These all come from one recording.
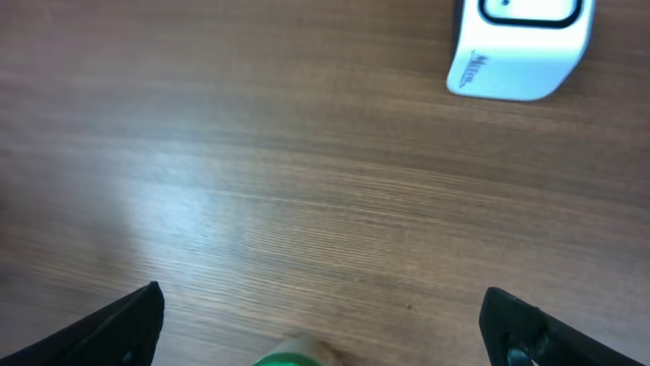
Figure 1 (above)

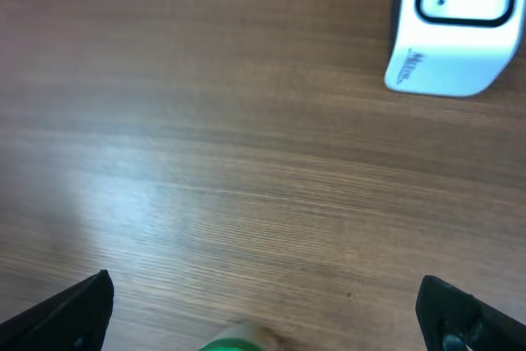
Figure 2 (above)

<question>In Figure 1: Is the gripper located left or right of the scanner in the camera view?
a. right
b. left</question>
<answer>b</answer>
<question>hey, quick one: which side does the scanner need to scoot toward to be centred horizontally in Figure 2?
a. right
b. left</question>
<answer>b</answer>
